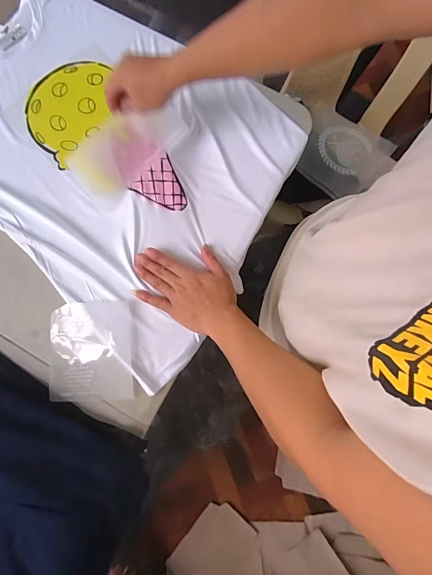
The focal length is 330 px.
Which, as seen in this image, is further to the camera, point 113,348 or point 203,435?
point 203,435

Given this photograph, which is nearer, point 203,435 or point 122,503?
point 122,503

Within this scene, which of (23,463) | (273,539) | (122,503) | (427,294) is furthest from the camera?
(273,539)

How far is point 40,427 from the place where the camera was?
18.22 inches

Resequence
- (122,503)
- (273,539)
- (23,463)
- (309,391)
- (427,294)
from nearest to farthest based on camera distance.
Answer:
(427,294)
(309,391)
(23,463)
(122,503)
(273,539)

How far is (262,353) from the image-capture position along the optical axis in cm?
40.7

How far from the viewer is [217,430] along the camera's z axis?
1.331 m

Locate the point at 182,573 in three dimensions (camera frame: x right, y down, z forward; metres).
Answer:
(-0.126, 0.946, 1.225)

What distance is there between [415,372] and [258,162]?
46.1 cm

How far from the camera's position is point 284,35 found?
1.011 feet

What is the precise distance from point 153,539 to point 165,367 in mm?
973

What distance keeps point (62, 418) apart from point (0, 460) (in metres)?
0.088

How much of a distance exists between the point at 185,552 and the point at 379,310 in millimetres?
1317

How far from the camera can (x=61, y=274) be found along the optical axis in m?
0.512

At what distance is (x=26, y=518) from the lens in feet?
1.447

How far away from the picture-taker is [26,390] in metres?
0.480

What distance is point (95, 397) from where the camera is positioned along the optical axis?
1.659 feet

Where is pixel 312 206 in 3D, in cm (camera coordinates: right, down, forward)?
(25.4, -22.5, 90.0)

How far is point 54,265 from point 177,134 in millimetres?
302

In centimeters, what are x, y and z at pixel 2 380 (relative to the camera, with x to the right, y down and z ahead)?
(-31.7, 13.4, 47.3)

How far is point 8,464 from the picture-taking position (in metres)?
0.444

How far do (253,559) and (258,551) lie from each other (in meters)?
0.030

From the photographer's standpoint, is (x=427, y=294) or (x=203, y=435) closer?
(x=427, y=294)
